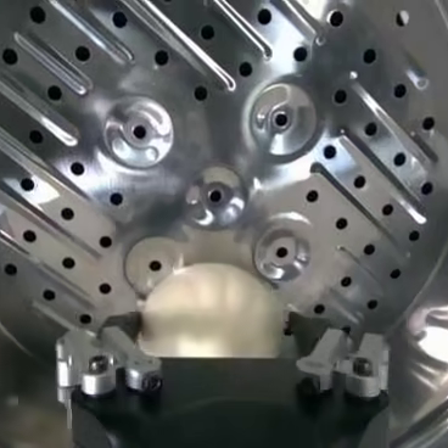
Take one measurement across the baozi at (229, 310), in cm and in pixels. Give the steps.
True size ≈ 8.4 cm
Endpoints: (141, 310), (285, 310)
Apparent size = 285 − 141 = 144 px
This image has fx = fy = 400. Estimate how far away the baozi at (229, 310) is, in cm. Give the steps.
Depth = focal length × true size ÷ apparent size = 400 × 8.4 ÷ 144 = 23.3 cm
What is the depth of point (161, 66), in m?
0.192
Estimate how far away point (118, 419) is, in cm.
12.8
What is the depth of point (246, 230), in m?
0.222
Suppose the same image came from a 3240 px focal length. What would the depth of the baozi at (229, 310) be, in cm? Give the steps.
Depth = focal length × true size ÷ apparent size = 3240 × 8.4 ÷ 144 = 189.0 cm
